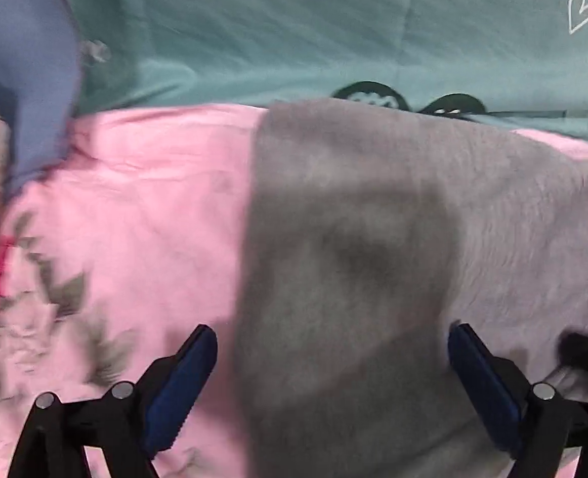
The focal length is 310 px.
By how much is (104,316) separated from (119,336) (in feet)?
0.05

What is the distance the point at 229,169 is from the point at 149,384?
13.3 cm

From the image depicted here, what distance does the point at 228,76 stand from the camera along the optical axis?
0.795 feet

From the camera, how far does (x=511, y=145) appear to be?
0.338 ft

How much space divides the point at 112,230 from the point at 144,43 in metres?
0.19

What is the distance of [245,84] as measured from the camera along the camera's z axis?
239 millimetres

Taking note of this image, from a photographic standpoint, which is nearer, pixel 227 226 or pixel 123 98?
pixel 227 226

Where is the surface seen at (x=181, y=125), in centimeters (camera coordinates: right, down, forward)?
(-7.8, -7.7, 19.4)

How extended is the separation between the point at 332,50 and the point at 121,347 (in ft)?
0.85

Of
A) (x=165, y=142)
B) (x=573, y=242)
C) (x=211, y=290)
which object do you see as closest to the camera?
(x=573, y=242)

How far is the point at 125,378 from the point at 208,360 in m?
0.07

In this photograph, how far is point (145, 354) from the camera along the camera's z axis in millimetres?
146

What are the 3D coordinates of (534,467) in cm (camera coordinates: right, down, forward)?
(4.8, 4.8, 3.6)

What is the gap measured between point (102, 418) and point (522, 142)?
179 millimetres

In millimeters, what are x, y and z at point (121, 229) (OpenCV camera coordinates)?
(-109, -6, 176)

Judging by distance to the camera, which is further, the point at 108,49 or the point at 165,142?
the point at 108,49

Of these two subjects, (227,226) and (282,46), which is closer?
(227,226)

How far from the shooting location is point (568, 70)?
168 mm

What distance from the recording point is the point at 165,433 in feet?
0.23

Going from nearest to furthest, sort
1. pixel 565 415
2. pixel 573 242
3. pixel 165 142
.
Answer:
1. pixel 565 415
2. pixel 573 242
3. pixel 165 142

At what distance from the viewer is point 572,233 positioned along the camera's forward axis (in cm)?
9.2

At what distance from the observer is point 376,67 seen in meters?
0.22

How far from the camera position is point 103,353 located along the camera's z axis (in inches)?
5.64
